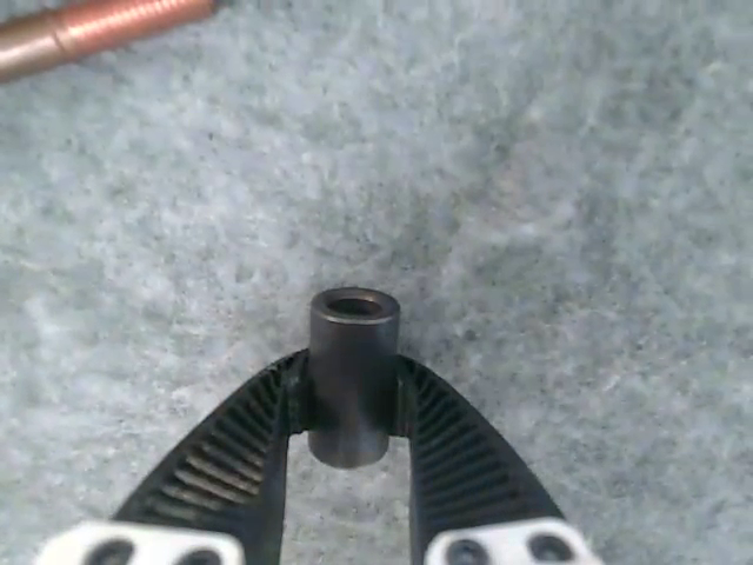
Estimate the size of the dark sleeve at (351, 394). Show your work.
Actual size ≈ 4.0 cm
Edges: (349, 469), (355, 288)
Size in the image = √((355 − 349)² + (469 − 288)²) = 181 px
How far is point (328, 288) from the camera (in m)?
0.12
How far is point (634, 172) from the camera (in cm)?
12.0
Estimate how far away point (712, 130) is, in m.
0.12
